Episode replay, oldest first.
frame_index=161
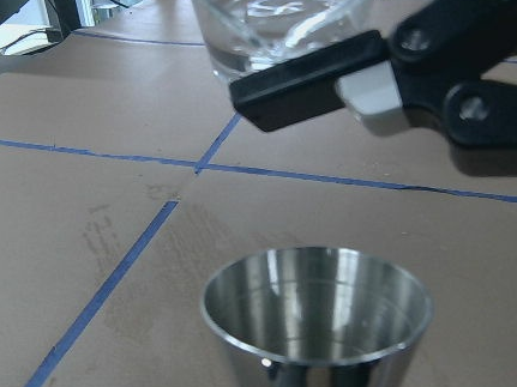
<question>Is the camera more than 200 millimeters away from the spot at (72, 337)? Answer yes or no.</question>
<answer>yes</answer>
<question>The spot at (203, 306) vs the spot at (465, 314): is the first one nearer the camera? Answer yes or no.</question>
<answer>yes</answer>
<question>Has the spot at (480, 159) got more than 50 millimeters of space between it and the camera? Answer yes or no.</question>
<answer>yes</answer>
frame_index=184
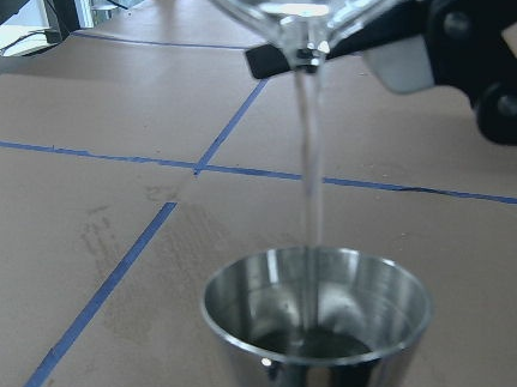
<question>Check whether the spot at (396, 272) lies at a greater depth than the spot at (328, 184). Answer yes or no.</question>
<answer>no</answer>
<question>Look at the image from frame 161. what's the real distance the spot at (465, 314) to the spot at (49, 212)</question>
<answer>364 millimeters</answer>
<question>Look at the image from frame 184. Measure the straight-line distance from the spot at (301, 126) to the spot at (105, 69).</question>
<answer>369 millimeters</answer>
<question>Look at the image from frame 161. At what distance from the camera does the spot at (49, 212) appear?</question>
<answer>515 millimeters</answer>
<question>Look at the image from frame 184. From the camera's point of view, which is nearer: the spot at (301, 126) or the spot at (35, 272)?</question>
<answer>the spot at (35, 272)</answer>
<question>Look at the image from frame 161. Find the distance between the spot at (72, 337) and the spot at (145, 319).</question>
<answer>49 millimeters</answer>
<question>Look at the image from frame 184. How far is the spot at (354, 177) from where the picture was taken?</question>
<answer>554 millimeters</answer>
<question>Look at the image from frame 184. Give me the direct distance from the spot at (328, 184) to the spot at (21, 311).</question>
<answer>292 millimeters</answer>
